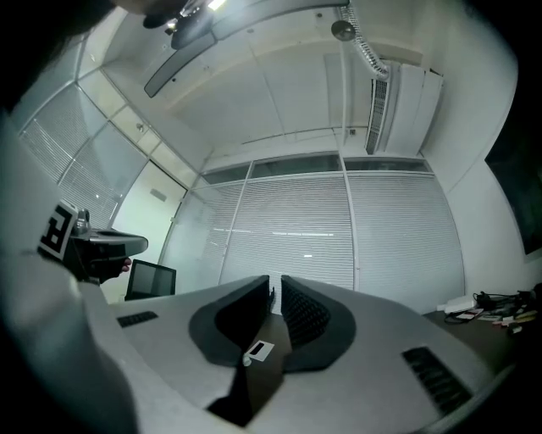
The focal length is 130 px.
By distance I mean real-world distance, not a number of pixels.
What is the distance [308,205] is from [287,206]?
227mm

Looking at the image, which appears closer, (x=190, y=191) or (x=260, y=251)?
(x=260, y=251)

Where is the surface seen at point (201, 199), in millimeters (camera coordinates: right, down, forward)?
(-1182, -221, 1927)

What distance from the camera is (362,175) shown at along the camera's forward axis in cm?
124.8

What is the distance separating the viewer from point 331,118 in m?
1.64

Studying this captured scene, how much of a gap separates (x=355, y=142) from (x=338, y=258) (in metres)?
1.59

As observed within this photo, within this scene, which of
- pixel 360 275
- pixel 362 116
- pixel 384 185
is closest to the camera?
pixel 360 275

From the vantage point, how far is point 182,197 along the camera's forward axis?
6.721ft

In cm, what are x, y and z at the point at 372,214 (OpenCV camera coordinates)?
(94.4, 0.9, 104.4)

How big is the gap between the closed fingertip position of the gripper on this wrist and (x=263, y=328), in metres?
0.82

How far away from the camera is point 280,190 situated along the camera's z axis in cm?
150.6

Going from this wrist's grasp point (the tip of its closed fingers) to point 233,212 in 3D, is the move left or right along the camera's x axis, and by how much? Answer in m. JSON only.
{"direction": "left", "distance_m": 0.498}

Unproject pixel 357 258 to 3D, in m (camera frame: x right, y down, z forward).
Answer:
(0.711, 0.379, 0.930)

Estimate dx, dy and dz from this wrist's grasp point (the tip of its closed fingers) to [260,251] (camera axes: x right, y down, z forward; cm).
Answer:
(-12.0, 32.6, 112.6)

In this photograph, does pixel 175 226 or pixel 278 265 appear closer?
pixel 278 265

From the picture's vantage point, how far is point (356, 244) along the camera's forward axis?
3.212 ft

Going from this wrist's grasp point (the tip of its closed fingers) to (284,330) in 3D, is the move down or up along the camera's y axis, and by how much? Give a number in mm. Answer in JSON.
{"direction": "down", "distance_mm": 667}

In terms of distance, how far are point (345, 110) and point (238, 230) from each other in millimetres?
1834

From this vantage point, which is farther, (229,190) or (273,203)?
(229,190)

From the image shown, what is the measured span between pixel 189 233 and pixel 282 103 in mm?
2379

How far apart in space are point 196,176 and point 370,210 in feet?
9.53

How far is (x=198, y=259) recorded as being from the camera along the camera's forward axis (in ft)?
4.61

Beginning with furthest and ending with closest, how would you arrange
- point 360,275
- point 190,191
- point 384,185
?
point 190,191 > point 384,185 > point 360,275

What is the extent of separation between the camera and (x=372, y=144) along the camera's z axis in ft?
4.20

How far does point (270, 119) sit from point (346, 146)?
127.8 centimetres

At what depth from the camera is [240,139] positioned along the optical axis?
7.533 feet

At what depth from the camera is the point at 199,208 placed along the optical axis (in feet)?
6.05
